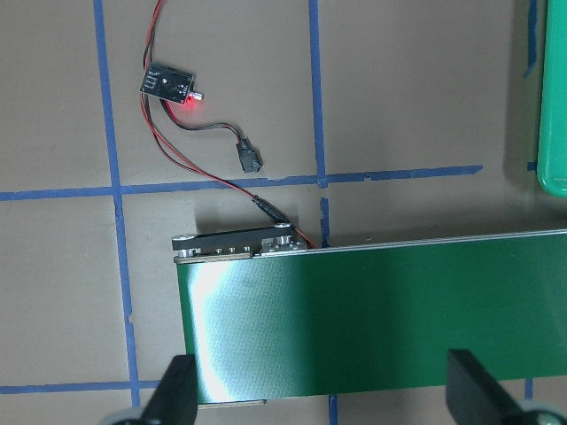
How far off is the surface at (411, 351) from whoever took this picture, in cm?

I'd say 42.3 cm.

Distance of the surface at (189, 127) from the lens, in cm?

Roughly 47.3 cm from the viewpoint.

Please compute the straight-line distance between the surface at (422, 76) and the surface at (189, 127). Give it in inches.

That's roughly 10.7 in.

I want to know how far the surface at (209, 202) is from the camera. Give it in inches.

The camera is 19.0 in from the surface at (209, 202).

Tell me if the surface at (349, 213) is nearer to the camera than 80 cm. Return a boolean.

true

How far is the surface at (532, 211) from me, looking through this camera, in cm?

I'd say 48.1 cm.

